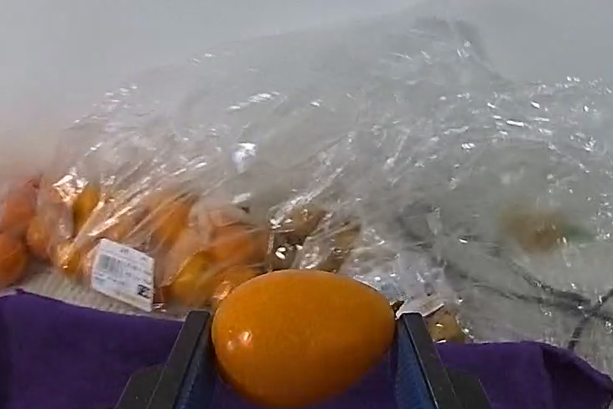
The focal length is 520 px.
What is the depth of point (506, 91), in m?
0.271
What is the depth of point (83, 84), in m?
0.381
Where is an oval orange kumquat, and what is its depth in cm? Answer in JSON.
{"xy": [303, 338], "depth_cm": 10.2}
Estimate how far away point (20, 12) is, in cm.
35.1
